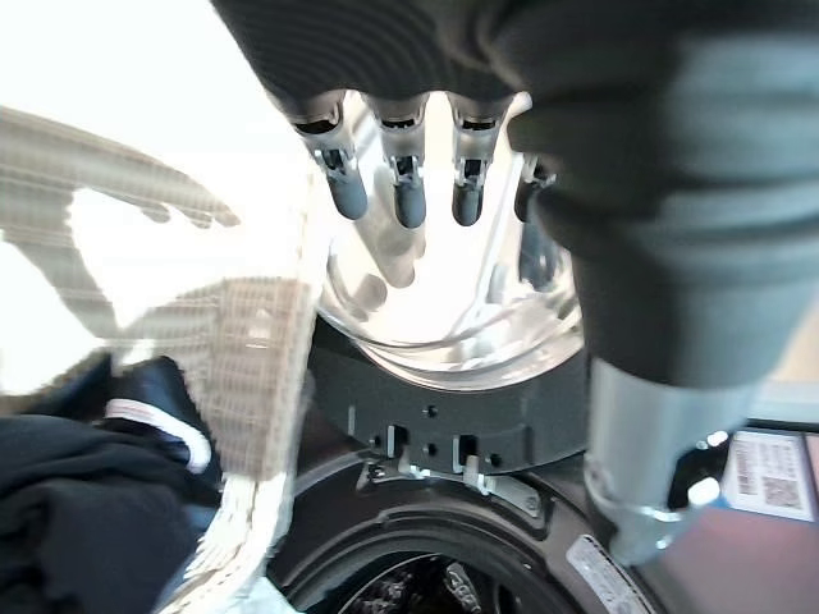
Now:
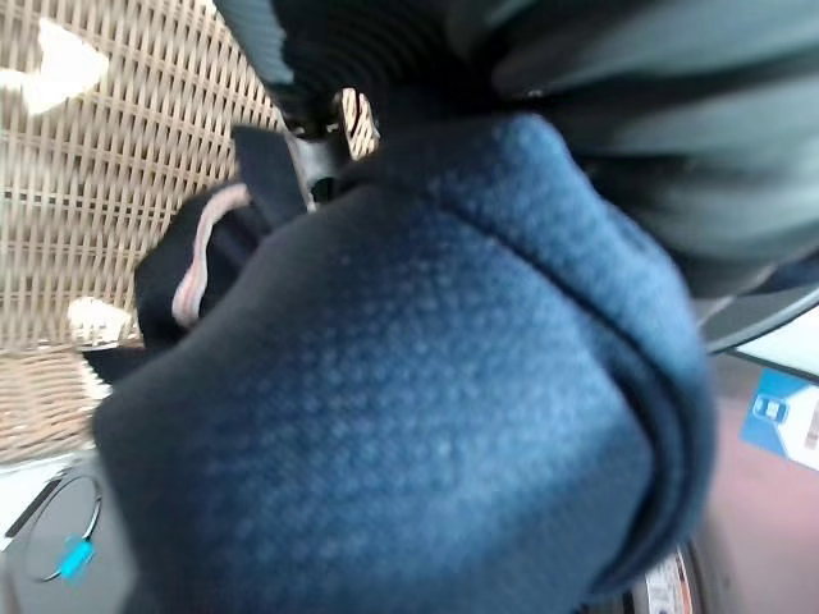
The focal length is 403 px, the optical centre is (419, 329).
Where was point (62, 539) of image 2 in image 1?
out of view
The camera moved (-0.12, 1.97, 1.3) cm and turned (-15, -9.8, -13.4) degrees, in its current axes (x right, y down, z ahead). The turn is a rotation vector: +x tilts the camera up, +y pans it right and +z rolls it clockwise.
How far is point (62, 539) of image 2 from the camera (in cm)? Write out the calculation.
Same point in image 1: out of view, so can't triangulate
Depth by eye ~ 48.9 cm
